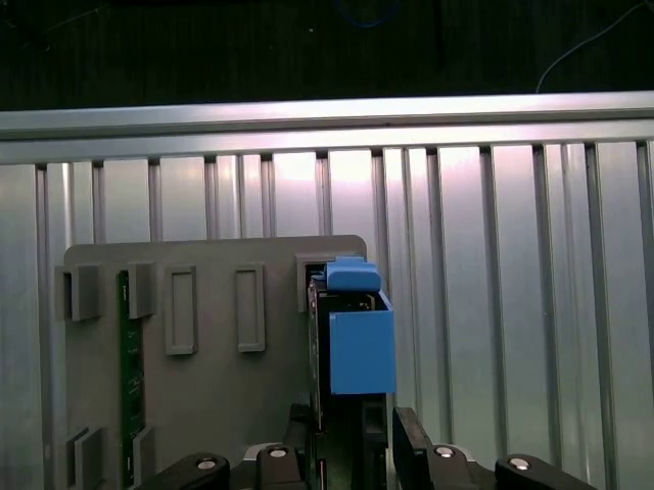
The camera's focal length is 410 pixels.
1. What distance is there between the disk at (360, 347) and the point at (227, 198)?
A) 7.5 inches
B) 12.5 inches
A) 7.5 inches
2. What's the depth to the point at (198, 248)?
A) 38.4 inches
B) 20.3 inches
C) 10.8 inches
C) 10.8 inches
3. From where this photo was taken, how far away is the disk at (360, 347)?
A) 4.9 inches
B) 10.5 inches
A) 4.9 inches
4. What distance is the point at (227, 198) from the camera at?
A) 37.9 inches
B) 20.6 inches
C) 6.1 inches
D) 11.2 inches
D) 11.2 inches
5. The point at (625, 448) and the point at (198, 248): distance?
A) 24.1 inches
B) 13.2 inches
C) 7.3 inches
B) 13.2 inches
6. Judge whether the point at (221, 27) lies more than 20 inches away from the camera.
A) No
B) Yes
B) Yes
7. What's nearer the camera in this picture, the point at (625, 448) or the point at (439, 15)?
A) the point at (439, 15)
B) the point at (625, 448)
B) the point at (625, 448)
